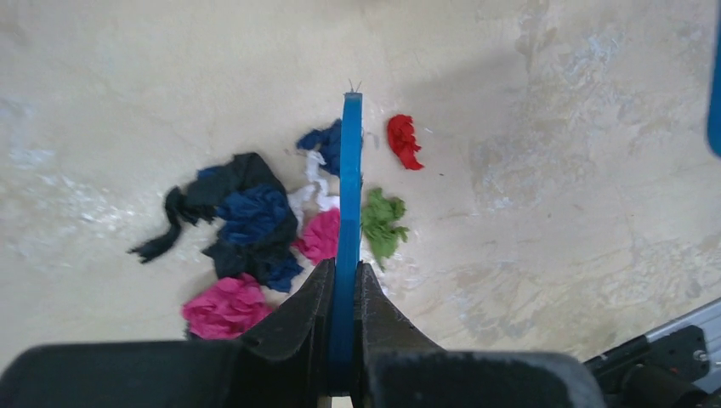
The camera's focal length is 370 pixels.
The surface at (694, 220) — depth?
43 centimeters
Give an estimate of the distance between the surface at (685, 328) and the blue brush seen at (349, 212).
52 centimeters
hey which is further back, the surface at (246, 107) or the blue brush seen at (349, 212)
the surface at (246, 107)
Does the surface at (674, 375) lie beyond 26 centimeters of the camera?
yes
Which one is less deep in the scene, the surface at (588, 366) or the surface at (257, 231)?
the surface at (257, 231)
